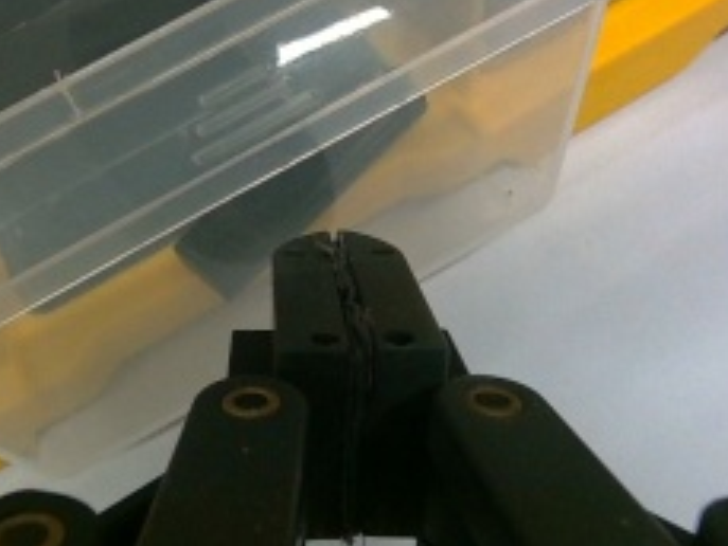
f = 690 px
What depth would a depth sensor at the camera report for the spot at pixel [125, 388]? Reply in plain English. The depth is 144 mm.
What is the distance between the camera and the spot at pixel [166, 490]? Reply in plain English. About 59 mm from the camera.
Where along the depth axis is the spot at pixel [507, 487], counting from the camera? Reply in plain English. That's 63 mm.
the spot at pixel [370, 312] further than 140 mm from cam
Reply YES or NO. NO
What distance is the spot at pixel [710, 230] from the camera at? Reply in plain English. The spot at pixel [710, 230] sits about 165 mm away.
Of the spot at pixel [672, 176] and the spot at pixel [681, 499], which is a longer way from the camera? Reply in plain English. The spot at pixel [672, 176] sits farther back.
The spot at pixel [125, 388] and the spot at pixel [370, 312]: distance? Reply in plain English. roughly 81 mm
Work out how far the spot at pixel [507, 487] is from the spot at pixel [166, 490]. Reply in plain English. Looks like 30 mm.
